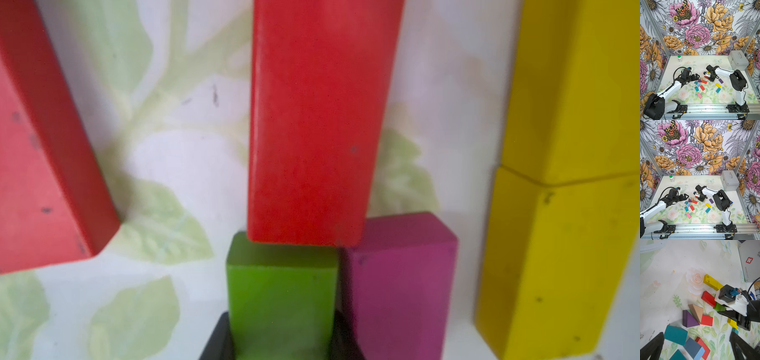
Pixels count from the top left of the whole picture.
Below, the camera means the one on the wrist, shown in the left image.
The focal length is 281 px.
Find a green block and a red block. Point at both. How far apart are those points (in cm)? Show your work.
Green block: at (280, 279), depth ≈ 7.4 cm
Red block: at (324, 88), depth ≈ 5.9 cm
Offset in the image plane ≈ 4.4 cm
Depth offset = 7.4 − 5.9 = 1.5 cm
Total distance = √(offset in the image plane² + depth offset²) = √(4.4² + 1.5²) = 4.6 cm
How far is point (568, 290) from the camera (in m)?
0.078
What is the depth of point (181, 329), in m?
0.100
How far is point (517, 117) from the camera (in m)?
0.071
